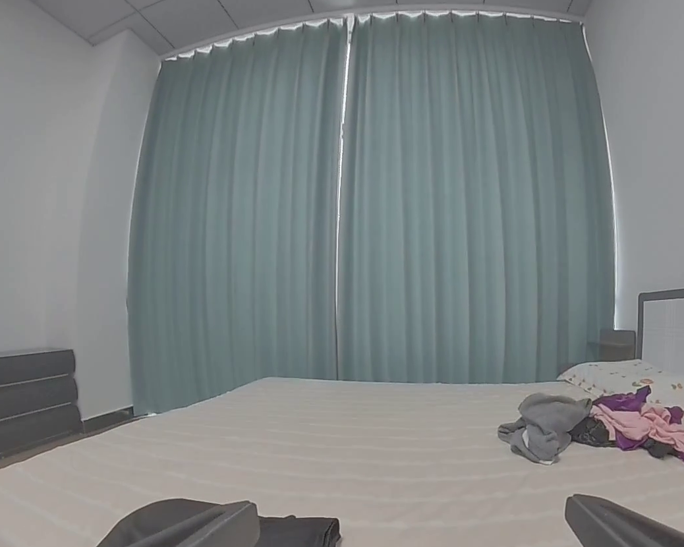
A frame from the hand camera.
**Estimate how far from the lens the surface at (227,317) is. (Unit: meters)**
2.2

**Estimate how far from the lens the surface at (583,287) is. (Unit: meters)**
1.7

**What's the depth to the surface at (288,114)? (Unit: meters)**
2.3

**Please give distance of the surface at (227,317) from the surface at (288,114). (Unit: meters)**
1.4

